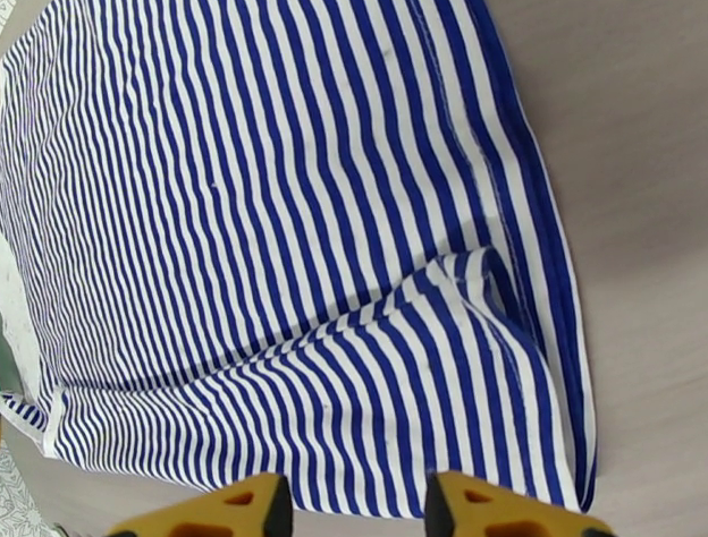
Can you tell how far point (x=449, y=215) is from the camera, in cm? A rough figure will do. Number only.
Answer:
14
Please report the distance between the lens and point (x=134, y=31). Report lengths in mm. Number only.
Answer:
197
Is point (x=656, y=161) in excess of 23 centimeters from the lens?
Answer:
no
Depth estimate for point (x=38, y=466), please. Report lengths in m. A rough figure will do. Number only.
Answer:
0.46
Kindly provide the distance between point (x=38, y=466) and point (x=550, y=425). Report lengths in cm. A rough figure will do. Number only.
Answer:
60
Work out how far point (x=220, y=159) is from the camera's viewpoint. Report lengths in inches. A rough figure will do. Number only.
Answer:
7
